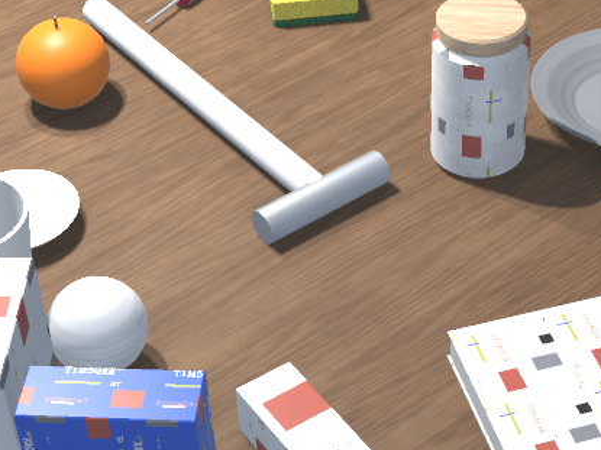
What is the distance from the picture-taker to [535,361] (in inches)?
39.71

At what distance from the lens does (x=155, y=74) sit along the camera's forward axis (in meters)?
1.29

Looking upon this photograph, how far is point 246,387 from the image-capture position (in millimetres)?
982

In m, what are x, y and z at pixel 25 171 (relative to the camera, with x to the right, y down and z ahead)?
(-0.209, -0.041, 1.194)

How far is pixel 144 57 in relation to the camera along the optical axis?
1295mm

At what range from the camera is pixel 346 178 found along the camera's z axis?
1.16 m

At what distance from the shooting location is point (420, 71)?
1296 mm

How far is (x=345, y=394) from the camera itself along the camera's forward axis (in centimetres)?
102.8

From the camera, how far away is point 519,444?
3.137 feet

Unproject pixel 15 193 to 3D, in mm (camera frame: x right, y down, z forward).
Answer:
(-189, -21, 1040)

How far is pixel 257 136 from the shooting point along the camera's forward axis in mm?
1199

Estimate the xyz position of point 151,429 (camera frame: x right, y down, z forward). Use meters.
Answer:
(-0.074, 0.101, 0.776)
